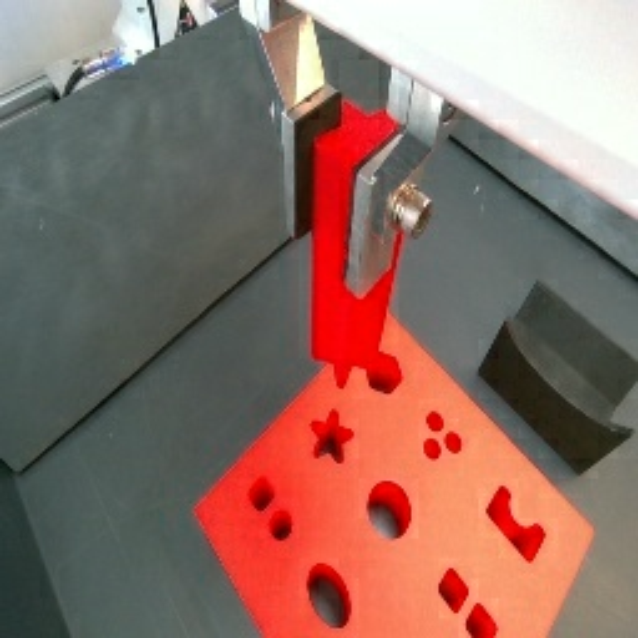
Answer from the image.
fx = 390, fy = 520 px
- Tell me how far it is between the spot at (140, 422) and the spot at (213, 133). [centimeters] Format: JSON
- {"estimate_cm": 25.1}
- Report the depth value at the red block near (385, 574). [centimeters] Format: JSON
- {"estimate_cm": 29.5}
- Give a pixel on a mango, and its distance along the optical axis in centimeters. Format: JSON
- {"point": null, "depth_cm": null}
